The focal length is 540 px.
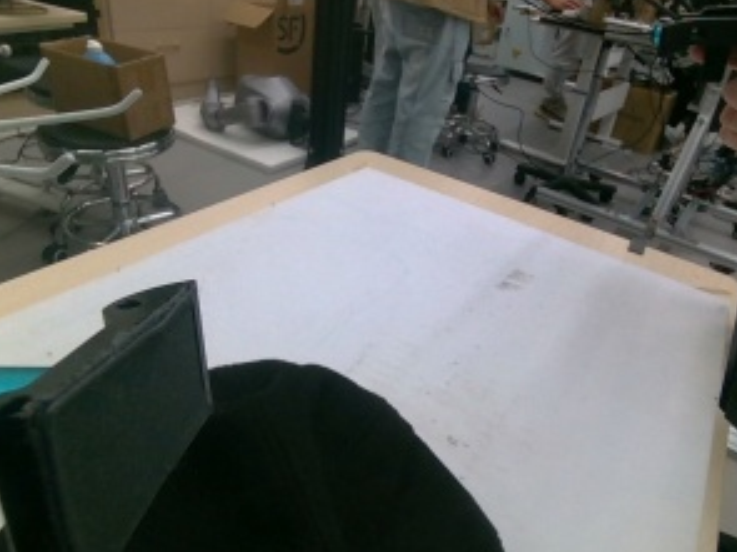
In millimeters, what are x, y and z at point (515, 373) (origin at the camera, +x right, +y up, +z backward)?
(123, -81, -444)

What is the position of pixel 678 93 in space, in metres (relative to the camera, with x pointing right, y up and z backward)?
(1.878, 1.107, -3.136)

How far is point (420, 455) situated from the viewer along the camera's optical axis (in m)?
0.29

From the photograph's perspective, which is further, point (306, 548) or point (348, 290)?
point (348, 290)

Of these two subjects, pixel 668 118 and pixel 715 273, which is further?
pixel 668 118

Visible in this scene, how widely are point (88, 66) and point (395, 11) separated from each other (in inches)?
40.04

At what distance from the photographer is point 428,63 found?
6.130ft

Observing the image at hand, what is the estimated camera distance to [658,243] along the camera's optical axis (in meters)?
2.06

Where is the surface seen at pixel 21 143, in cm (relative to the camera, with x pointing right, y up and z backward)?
(-142.8, 54.7, -233.8)

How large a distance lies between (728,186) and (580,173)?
84.2cm

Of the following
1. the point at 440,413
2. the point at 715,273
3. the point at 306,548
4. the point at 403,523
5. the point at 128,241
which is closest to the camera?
the point at 306,548

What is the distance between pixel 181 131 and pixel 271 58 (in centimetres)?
75.0

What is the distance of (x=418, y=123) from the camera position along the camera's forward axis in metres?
1.98

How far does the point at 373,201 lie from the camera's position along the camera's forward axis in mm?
701

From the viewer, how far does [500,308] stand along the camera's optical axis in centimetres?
52.3

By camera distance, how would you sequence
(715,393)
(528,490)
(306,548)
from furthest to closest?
(715,393) > (528,490) > (306,548)

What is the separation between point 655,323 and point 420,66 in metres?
1.56

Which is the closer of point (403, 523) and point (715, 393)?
point (403, 523)

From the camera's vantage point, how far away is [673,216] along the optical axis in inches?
87.80

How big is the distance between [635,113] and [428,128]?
1.95 m

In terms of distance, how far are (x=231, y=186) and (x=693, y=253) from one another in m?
1.84

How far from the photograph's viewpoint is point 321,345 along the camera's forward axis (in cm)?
45.0

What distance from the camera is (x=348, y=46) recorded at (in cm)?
149.3
